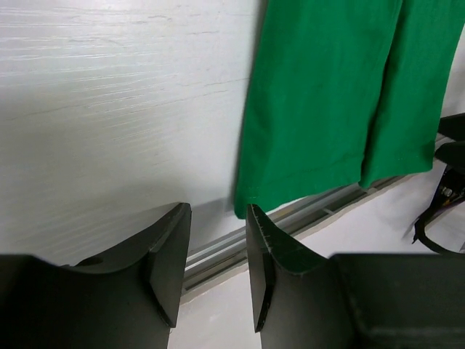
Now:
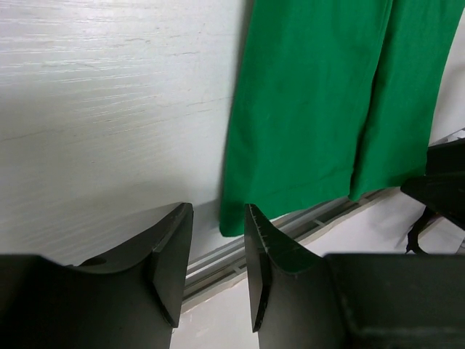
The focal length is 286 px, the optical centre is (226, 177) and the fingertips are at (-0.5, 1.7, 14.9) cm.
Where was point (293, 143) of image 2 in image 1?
[305, 128]
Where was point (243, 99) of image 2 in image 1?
[260, 79]
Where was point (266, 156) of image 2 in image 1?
[279, 140]
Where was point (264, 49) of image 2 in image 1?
[281, 30]
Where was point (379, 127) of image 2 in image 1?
[390, 113]
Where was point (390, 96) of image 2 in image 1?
[400, 83]
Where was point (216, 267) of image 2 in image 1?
[223, 255]
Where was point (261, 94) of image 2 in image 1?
[277, 75]
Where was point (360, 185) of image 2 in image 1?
[370, 171]
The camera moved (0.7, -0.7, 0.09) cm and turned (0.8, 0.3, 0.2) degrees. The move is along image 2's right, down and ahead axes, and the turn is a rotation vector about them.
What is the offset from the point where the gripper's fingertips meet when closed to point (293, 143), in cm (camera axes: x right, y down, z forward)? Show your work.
In image 1: (305, 128)
Lens distortion: small
Corrected for the turn = (305, 128) rotated by (-0.8, -0.3, -0.2) degrees = (303, 132)
Shift in y = 132 - 143 = -11 px
Pixels from centre = 132 - 177 = -45 px
Depth = (focal length * move down - pixels from centre * move ahead) / shift = (286 * (-0.7) - (-45) * 0.09) / (-11) = (-200.2 - (-4.05)) / (-11) = -196.15 / (-11) = 17.8 cm
Right of the camera = (x - centre x) * depth / focal length = (293 - 226) * 17.8 / 286 = 4.2 cm
Down from the camera = (y - centre y) * depth / focal length = (143 - 177) * 17.8 / 286 = -2.1 cm
From the fingertips = (right, down, depth) - fingertips = (4.2, -2.1, 17.8) - (-0.5, 1.7, 14.9) = (4.7, -3.8, 2.9) cm
Between the fingers? no
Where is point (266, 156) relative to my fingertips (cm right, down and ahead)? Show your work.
In image 1: (279, 140)
Lens distortion: small
Corrected for the turn = (279, 140) rotated by (-0.8, -0.3, -0.2) degrees = (277, 144)
Shift in y = 144 - 156 = -12 px
Pixels from centre = 144 - 177 = -33 px
Depth = (focal length * move down - pixels from centre * move ahead) / shift = (286 * (-0.7) - (-33) * 0.09) / (-12) = (-200.2 - (-2.97)) / (-12) = -197.23 / (-12) = 16.4 cm
Right of the camera = (x - centre x) * depth / focal length = (266 - 226) * 16.4 / 286 = 2.3 cm
Down from the camera = (y - centre y) * depth / focal length = (156 - 177) * 16.4 / 286 = -1.2 cm
From the fingertips = (right, down, depth) - fingertips = (2.3, -1.2, 16.4) - (-0.5, 1.7, 14.9) = (2.8, -2.9, 1.5) cm
Between the fingers? no
